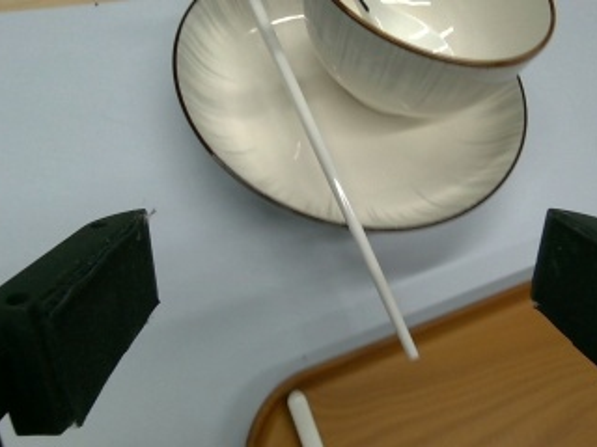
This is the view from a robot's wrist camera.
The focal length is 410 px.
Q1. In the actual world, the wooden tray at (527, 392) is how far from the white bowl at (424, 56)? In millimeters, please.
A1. 150 millimeters

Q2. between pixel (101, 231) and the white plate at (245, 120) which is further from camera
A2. the white plate at (245, 120)

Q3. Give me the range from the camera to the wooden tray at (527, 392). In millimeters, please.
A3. 174 millimeters

